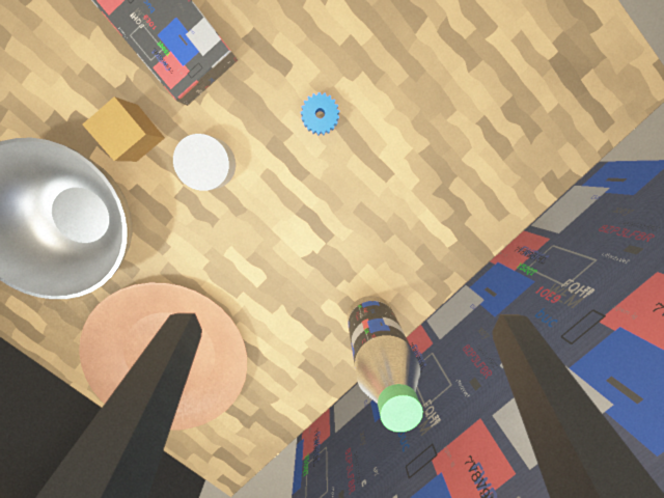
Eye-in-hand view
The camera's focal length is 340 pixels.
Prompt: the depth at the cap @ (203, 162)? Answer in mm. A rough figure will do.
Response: 321

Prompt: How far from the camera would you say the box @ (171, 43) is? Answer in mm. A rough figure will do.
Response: 296

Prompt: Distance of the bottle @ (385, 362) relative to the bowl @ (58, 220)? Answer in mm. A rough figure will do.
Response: 360

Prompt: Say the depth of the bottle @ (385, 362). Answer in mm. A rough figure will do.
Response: 268

